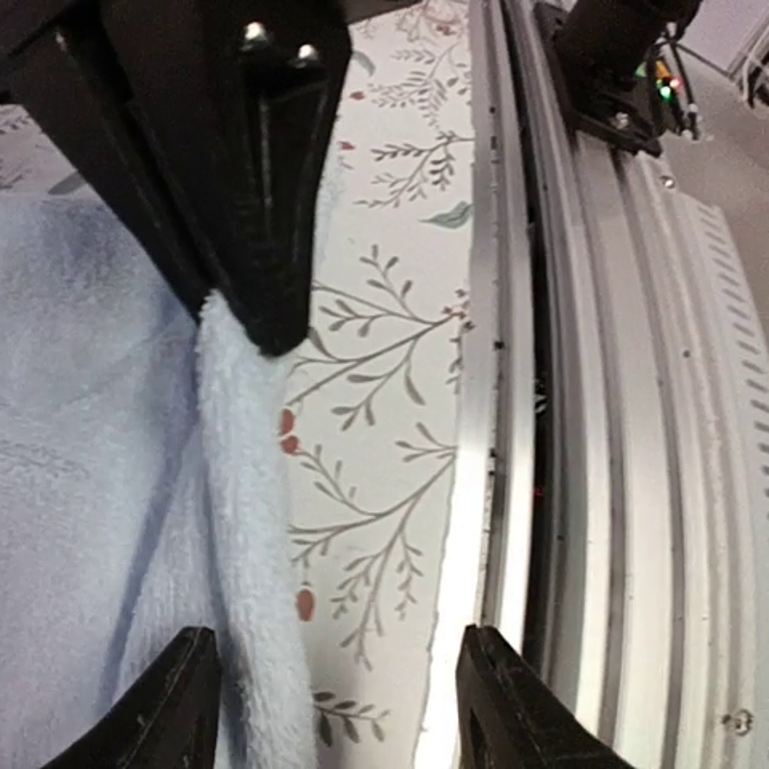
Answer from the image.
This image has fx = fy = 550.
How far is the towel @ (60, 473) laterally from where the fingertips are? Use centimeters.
left: 7.0
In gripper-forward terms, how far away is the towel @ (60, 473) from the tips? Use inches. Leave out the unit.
1.5
